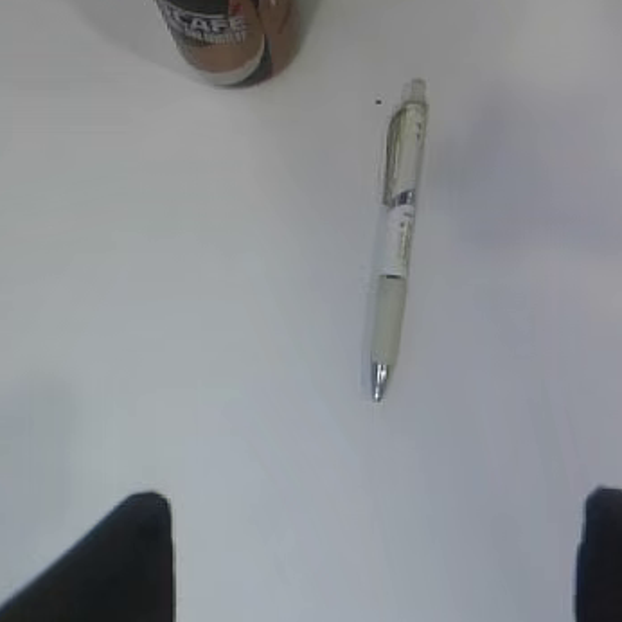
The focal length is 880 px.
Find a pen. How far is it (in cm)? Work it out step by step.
Position in the image: (407, 126)
Opposite edges: (376, 401), (412, 81)
Apparent size = √((412 - 376)² + (401 - 81)²) = 322 px
Physical size ≈ 15.0 cm
Depth = focal length · physical size / apparent size = 880 · 15.0 / 322 = 41.0 cm
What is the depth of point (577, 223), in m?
0.396
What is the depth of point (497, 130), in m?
0.406
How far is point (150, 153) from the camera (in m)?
0.406
